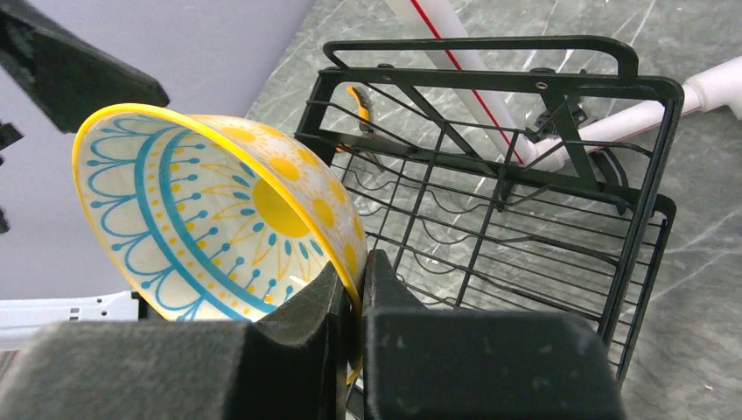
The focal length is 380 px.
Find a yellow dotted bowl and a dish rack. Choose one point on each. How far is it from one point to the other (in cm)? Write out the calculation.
Yellow dotted bowl: pixel (222, 214), depth ≈ 17.6 cm
Dish rack: pixel (506, 236), depth ≈ 41.4 cm
Offset in the image plane ≈ 21.4 cm
Depth offset = 41.4 − 17.6 = 23.8 cm
Distance = √(offset in the image plane² + depth offset²) = √(21.4² + 23.8²) = 32.0 cm
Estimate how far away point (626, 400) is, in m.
0.322
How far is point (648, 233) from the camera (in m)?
0.344
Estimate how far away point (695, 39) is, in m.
0.364
